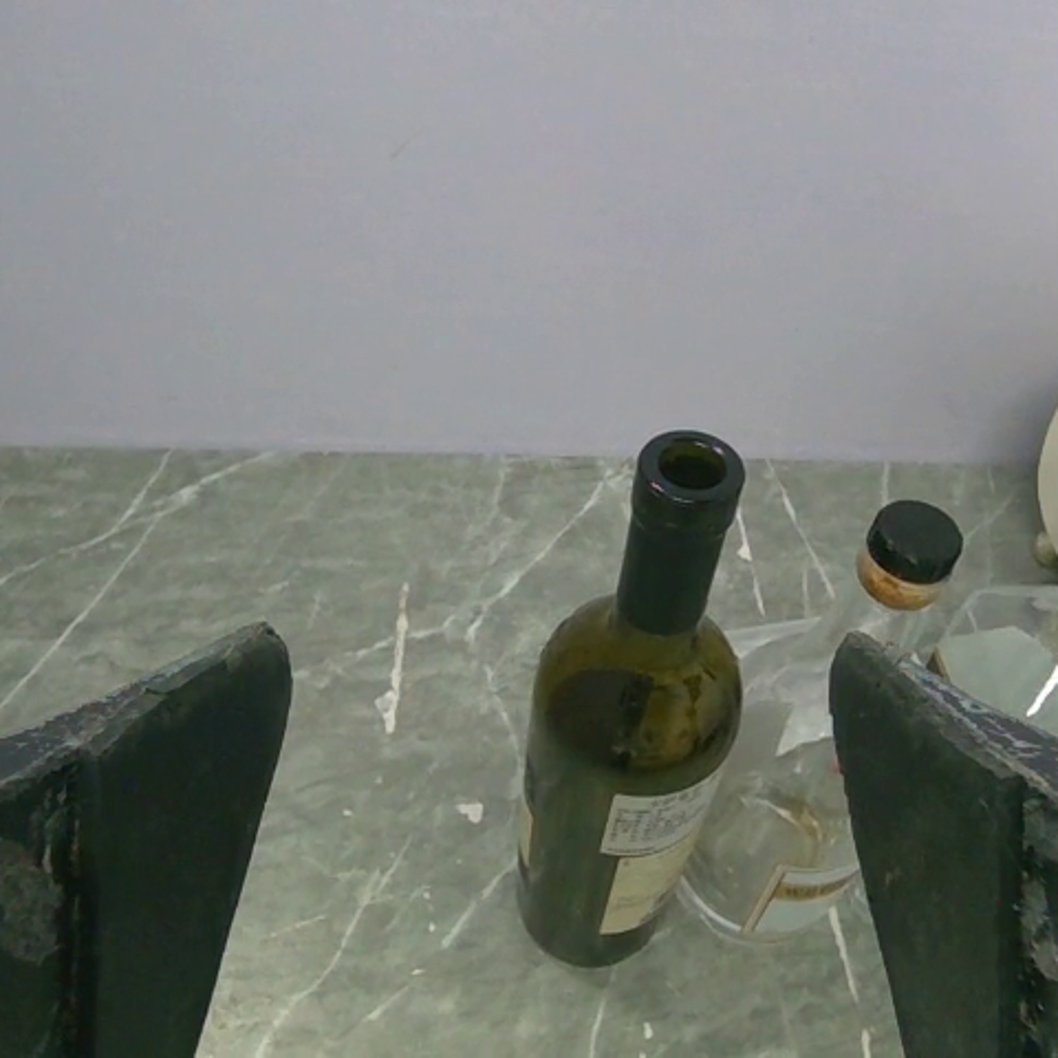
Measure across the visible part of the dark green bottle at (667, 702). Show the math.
Actual size ~ 7.1 cm
Endpoints: (533, 683), (740, 713)
Size in pixels = sqrt((740 - 533)**2 + (713 - 683)**2) = 209 px
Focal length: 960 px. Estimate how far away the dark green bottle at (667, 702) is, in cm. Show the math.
Distance = focal length * actual size / size in pixels = 960 * 7.1 / 209 = 32.6 cm
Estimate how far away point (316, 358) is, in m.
0.616
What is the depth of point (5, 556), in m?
0.573
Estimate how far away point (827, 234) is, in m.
0.581
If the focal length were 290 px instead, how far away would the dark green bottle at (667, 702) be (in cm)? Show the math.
Distance = focal length * actual size / size in pixels = 290 * 7.1 / 209 = 9.9 cm
